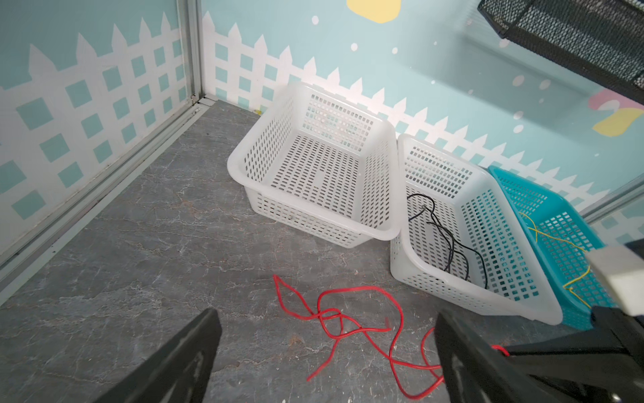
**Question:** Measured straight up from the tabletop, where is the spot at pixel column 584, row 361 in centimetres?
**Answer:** 19.8 centimeters.

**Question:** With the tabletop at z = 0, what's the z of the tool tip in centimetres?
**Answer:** 22.6 centimeters.

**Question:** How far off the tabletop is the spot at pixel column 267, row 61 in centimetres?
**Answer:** 10.7 centimeters.

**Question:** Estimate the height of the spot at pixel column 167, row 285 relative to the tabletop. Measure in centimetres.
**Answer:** 0.0 centimeters.

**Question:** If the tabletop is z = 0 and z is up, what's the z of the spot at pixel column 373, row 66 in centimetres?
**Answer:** 18.4 centimeters.

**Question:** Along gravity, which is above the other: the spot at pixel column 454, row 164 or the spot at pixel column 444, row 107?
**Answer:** The spot at pixel column 444, row 107.

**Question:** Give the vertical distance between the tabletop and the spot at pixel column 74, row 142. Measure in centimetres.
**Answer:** 2.6 centimeters.

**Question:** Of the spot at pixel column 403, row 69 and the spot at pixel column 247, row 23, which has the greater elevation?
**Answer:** The spot at pixel column 403, row 69.

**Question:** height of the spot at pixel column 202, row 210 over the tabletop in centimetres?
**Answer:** 0.0 centimeters.

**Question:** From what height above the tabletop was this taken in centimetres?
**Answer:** 32.4 centimeters.

